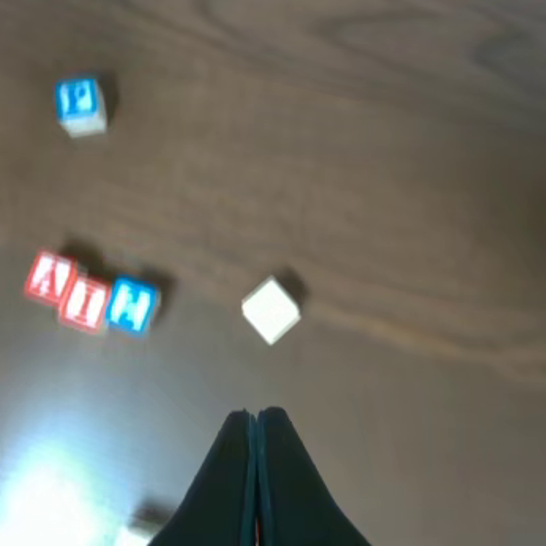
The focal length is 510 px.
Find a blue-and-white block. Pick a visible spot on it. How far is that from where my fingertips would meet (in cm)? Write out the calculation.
Where the fingertips would meet: pixel (248, 447), depth ~ 9.5 cm
Blue-and-white block: pixel (133, 306), depth ~ 35.9 cm
Forward = object depth - fingertip depth = 35.9 - 9.5 = 26.4 cm
Right of the fingertips ~ -8.1 cm
Down from the fingertips ~ -0.2 cm
Total distance = sqrt(forward**2 + right**2 + down**2) = sqrt(26.4**2 + (-8.1)**2 + (-0.2)**2) = 27.6 cm
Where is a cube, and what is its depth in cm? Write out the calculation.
Position in the image: (270, 306)
Edges: (254, 292), (287, 330)
Size in pixels = sqrt((287 - 254)**2 + (330 - 292)**2) = 50 px
True size ~ 3.5 cm
Depth = focal length * true size / size in pixels = 510 * 3.5 / 50 = 35.7 cm
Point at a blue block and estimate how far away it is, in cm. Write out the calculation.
Position in the image: (76, 93)
Edges: (75, 79), (79, 118)
Size in pixels = sqrt((79 - 75)**2 + (118 - 79)**2) = 39 px
True size ~ 3.1 cm
Depth = focal length * true size / size in pixels = 510 * 3.1 / 39 = 40.5 cm
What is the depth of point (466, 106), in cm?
42.1
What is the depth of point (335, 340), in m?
0.389
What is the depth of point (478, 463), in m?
0.376
